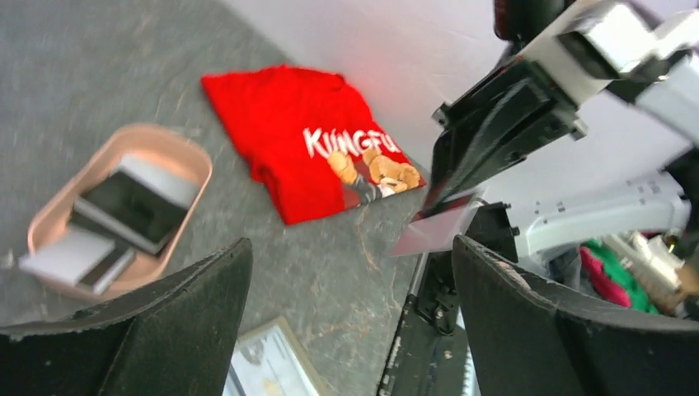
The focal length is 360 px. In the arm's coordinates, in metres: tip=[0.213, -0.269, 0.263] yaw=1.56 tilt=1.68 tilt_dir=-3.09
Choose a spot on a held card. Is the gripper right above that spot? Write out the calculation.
Held card: pixel (436, 231)
Spot straight below the gripper: below the image
Gap right in the image ~ 0.086 m
Gap up in the image ~ 0.069 m
Image right, in the arm's axes = (cos(yaw), sin(yaw)) = (cos(1.56), sin(1.56)) = (0.011, 1.000)
Image up, in the arm's axes = (-sin(yaw), cos(yaw)) = (-1.000, 0.011)
Move = gap right * image right + gap up * image up = 0.086 * (0.011, 1.000) + 0.069 * (-1.000, 0.011) = (-0.068, 0.087) m
New position = tip + move = (0.213, -0.269) + (-0.068, 0.087) = (0.145, -0.182) m
Distance to move = sqrt((-0.068)**2 + 0.087**2) = 0.110 m
Lined up (within 0.02 m)? 0.110 >= 0.02, so no
